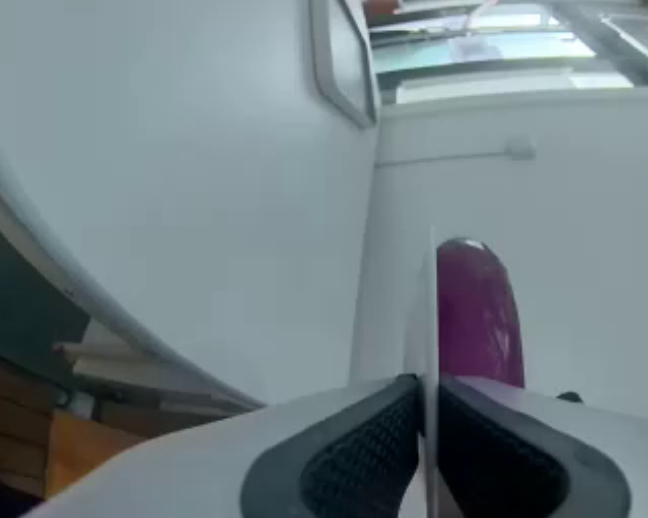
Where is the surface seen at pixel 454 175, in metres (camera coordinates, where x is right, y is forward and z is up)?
(0.416, 0.912, 0.272)

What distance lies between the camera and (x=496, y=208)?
0.797 m

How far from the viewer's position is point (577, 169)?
74.6cm

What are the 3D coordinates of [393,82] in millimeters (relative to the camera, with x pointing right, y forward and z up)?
(434, 1913, 1247)

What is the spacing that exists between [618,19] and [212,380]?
4.945 m

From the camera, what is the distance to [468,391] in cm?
8.6

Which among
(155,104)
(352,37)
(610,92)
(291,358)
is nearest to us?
(155,104)

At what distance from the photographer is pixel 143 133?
0.206m

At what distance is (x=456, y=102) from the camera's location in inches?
42.90

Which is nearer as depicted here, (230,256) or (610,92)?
(230,256)

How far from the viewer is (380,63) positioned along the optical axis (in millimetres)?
2166

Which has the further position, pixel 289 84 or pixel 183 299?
pixel 289 84

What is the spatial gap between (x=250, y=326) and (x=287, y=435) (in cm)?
25.7

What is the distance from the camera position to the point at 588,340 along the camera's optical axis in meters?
0.531

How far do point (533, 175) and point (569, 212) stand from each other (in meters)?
0.180

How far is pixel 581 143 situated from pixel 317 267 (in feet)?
3.423

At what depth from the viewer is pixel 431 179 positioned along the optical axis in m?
0.932

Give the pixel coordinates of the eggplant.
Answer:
(478, 305)
